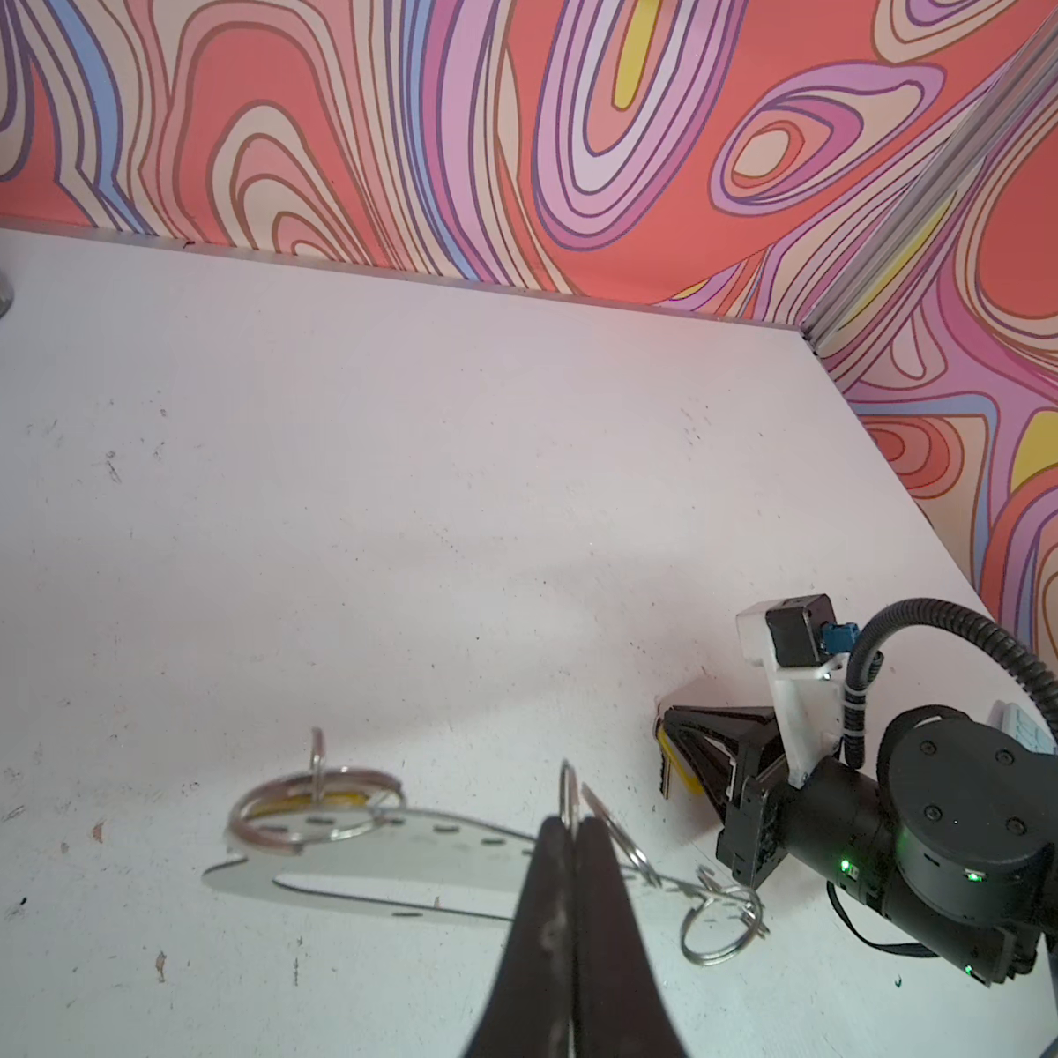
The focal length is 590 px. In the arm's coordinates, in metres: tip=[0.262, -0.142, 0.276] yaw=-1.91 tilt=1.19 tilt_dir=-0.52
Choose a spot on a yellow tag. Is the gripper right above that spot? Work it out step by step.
Yellow tag: at (681, 778)
Where the gripper would land: (340, 980)
Error right in the picture ≈ 0.203 m
Error up in the picture ≈ 0.107 m
Picture right, in the arm's axes = (cos(yaw), sin(yaw)) = (cos(-1.91), sin(-1.91)) = (-0.333, -0.943)
Picture up, in the arm's axes = (-sin(yaw), cos(yaw)) = (0.943, -0.333)
Move = error right × picture right + error up × picture up = 0.203 × (-0.333, -0.943) + 0.107 × (0.943, -0.333) = (0.033, -0.227) m
Goal = tip + move = (0.262, -0.142) + (0.033, -0.227) = (0.295, -0.369) m
Length of the move = √(0.033² + (-0.227)²) = 0.229 m
Lined up (within 0.02 m)? 0.229 ≥ 0.02, so no
